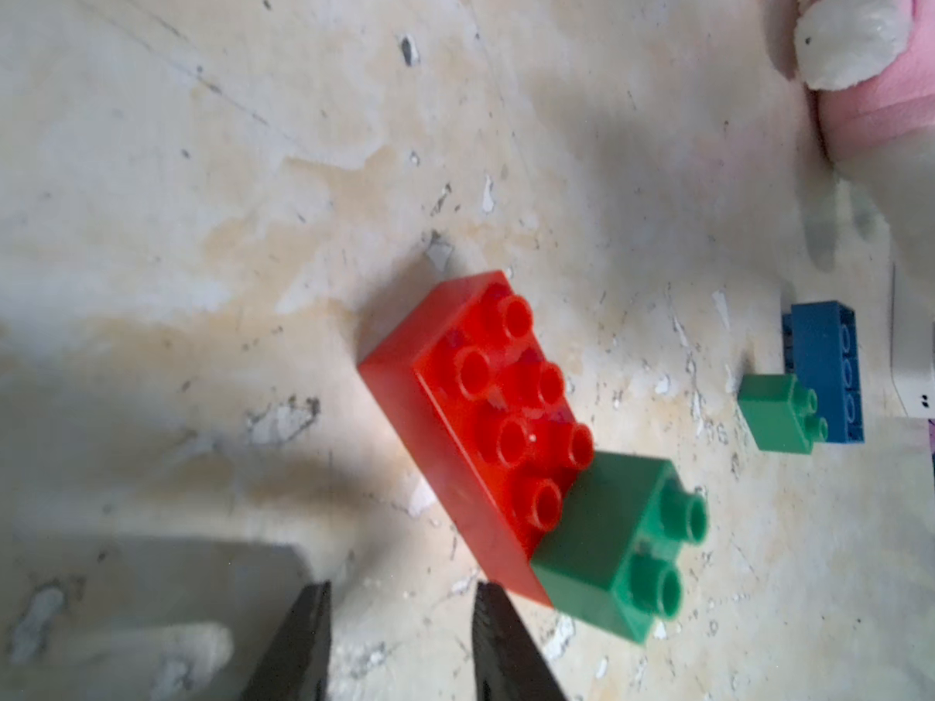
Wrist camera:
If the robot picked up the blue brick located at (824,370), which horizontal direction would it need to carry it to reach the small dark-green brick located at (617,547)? Left.
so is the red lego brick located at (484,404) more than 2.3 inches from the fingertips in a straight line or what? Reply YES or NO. NO.
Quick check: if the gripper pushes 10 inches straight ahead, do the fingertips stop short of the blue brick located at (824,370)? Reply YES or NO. NO.
